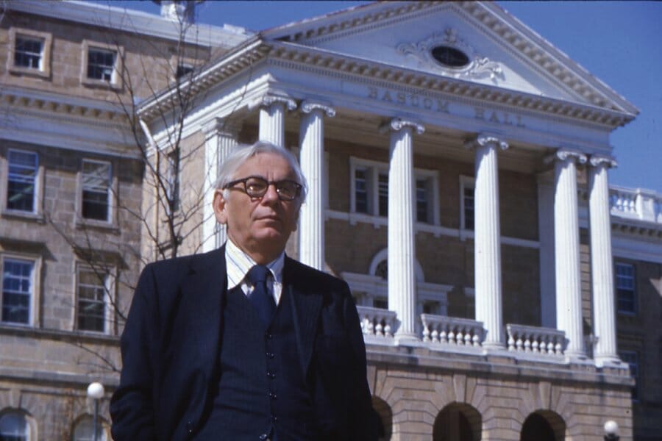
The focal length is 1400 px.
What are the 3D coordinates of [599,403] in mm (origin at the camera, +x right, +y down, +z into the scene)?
(7959, 5433, 41531)

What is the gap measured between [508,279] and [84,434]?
556 inches

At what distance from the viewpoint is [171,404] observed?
6059mm

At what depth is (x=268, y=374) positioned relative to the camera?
6.09m

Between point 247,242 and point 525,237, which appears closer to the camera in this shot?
point 247,242

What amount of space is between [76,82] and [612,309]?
1772 centimetres

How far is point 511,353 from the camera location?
40.4 m

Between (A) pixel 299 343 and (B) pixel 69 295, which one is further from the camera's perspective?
(B) pixel 69 295

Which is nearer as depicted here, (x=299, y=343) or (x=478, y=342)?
(x=299, y=343)

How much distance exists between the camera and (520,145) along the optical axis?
139ft

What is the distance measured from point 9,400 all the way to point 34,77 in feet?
32.5

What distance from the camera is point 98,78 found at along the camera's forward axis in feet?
143

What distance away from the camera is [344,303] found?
6648 mm

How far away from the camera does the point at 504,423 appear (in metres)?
40.2

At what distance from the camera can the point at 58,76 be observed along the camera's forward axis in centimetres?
4266

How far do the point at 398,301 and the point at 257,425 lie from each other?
1294 inches

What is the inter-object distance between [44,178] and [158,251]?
45.6 feet

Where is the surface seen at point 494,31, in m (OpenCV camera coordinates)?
(4.90, -5.67, 42.03)

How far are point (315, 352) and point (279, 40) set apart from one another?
104 feet

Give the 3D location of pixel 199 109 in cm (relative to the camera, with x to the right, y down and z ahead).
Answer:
(-378, -321, 4038)

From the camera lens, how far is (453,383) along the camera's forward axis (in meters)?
39.5
